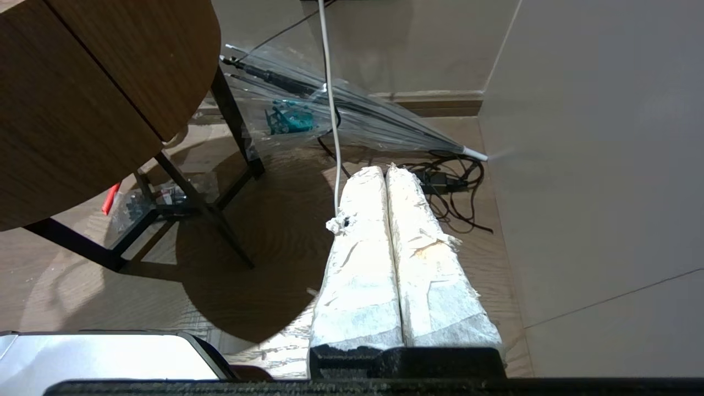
(1) Depth of the spot at <198, 326> from the viewer, in m?
Solution: 0.691
(2) When you look at this photo, can you tell me which of the two, the spot at <649, 134> or the spot at <144, 266>, is positioned farther away from the camera that took it?
Solution: spot at <144, 266>
(3) Tell me the distance from the viewpoint to the spot at <264, 308>. In m, please.
Solution: 0.702
(4) How far away from the viewer does the spot at <270, 144> sit, in m?
Solution: 0.764
(5) What's the camera depth reading for the spot at <129, 274>, in m?
Solution: 0.740
